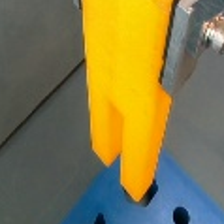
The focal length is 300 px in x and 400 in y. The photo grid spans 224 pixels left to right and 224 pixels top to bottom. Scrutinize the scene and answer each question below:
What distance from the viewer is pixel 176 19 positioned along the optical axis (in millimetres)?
110

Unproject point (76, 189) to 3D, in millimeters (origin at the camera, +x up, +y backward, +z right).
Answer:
(-78, -403, -48)

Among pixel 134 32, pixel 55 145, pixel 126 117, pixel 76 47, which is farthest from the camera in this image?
pixel 76 47

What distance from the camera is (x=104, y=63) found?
165 mm

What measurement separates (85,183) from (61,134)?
0.070 metres

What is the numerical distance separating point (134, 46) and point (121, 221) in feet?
0.750

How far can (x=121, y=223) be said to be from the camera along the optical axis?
1.094 feet

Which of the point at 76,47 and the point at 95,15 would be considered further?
the point at 76,47

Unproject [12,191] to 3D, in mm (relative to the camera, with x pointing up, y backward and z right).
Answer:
(-80, -403, -135)

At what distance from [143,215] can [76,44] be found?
24.1cm

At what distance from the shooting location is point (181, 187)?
0.350 metres

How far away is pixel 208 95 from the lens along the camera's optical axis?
0.466 m

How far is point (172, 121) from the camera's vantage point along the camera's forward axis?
445mm

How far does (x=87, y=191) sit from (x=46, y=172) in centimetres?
9.0

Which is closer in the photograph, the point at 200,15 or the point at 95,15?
the point at 200,15

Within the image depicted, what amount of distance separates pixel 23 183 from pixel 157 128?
285 mm

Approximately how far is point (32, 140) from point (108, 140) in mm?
244

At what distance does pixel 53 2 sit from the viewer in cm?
45.4

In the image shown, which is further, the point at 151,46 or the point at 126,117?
the point at 126,117

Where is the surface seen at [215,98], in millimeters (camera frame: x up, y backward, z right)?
(16, -463, 162)

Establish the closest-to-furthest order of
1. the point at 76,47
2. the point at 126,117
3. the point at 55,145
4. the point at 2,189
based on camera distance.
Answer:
1. the point at 126,117
2. the point at 2,189
3. the point at 55,145
4. the point at 76,47

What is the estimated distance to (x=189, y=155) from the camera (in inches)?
16.64

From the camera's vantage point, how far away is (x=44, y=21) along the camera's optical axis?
0.447 metres
